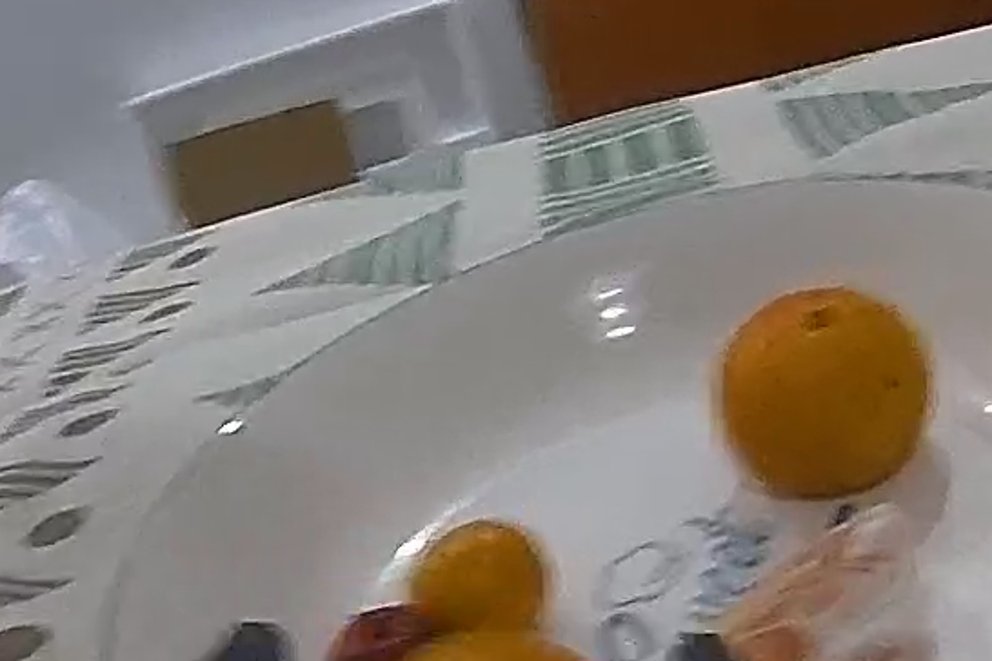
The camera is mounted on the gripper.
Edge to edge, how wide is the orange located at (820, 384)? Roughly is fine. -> 41 millimetres
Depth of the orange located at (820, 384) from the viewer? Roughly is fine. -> 247 millimetres
